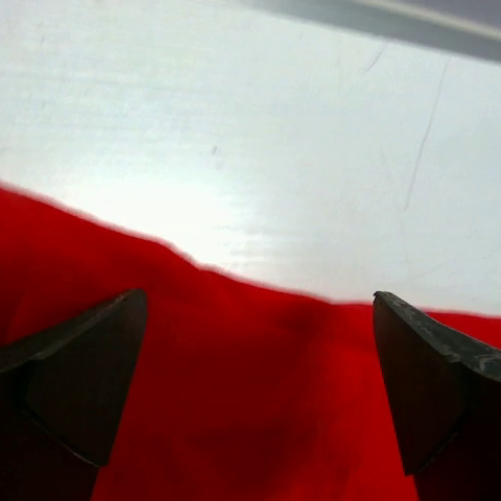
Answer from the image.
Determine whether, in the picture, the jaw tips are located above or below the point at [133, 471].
Above
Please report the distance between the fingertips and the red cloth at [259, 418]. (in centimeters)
Approx. 5.6 cm
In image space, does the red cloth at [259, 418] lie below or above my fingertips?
Below
